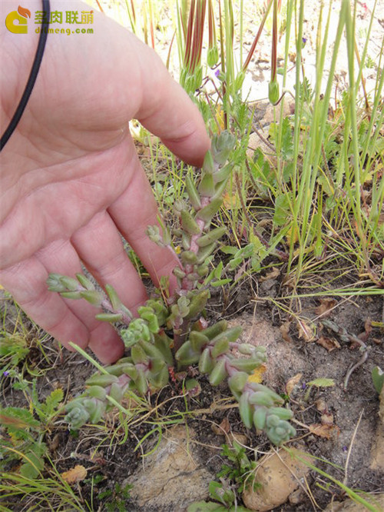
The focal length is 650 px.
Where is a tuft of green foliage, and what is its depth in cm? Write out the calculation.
Position in the image: (181, 318)
Edges: (186, 387), (216, 136)
Apparent span = sqrt((216 - 186)**2 + (387 - 136)**2) = 253 px
Real span ~ 11.8 cm
Depth = focal length * real span / apparent span = 650 * 11.8 / 253 = 30.3 cm
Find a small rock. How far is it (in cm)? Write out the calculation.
Position in the image: (275, 480)
Edges: (249, 508), (301, 451)
Apparent span = sqrt((301 - 249)**2 + (508 - 451)**2) = 77 px
Real span ~ 3.4 cm
Depth = focal length * real span / apparent span = 650 * 3.4 / 77 = 28.7 cm
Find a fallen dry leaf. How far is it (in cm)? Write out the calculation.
Position in the image: (324, 430)
Edges: (309, 427), (339, 432)
Apparent span = sqrt((339 - 309)**2 + (432 - 427)**2) = 30 px
Real span ~ 1.4 cm
Depth = focal length * real span / apparent span = 650 * 1.4 / 30 = 30.3 cm
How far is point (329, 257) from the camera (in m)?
0.348
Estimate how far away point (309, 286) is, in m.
0.337
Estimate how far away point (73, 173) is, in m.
0.333
